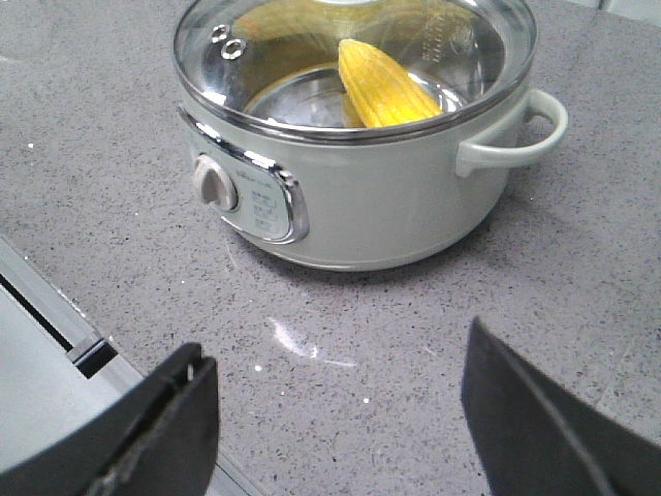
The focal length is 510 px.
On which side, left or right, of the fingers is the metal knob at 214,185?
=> left
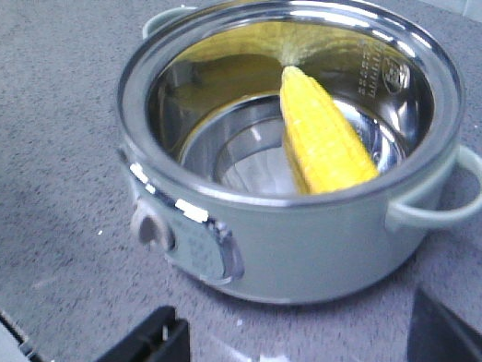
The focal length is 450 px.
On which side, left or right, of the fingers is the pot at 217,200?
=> left
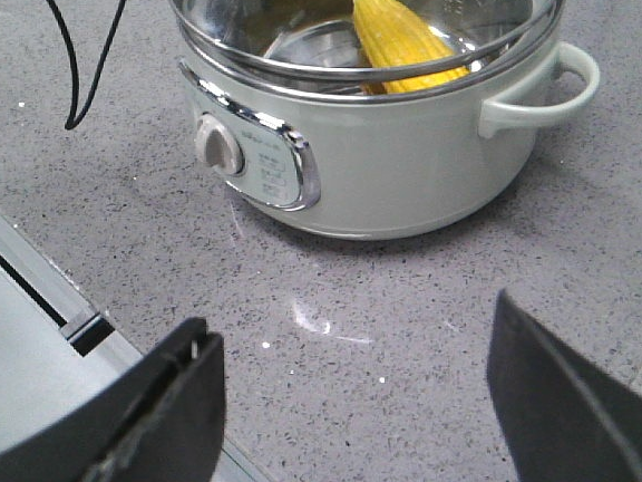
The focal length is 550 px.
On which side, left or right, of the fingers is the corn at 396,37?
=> right
